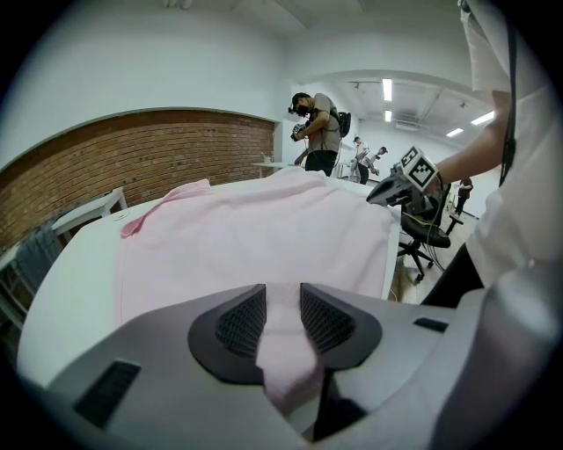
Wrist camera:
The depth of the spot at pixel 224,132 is 140.2 cm.
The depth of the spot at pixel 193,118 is 106.1 cm.
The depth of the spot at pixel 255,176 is 202.7 cm.
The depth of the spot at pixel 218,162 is 150.6 cm.
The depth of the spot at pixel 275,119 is 173.7 cm.
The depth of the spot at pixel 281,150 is 201.6 cm.
